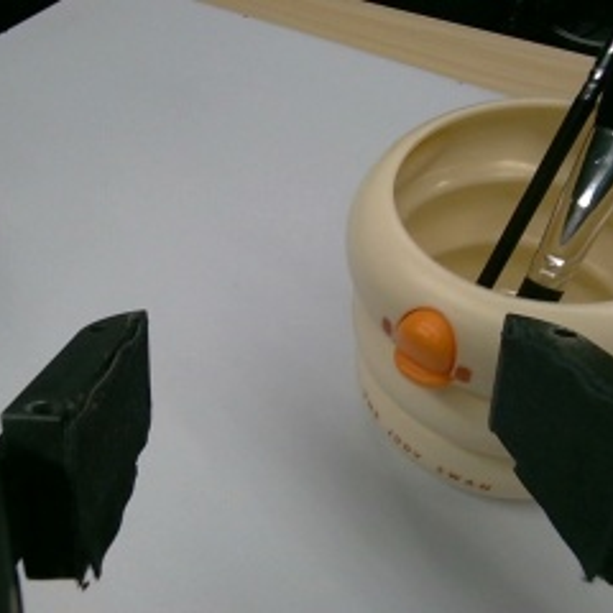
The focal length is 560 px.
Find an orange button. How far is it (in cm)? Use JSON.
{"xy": [425, 333], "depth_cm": 13.3}
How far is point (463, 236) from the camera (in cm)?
20.7
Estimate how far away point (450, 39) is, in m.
0.41
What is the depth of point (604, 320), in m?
0.12
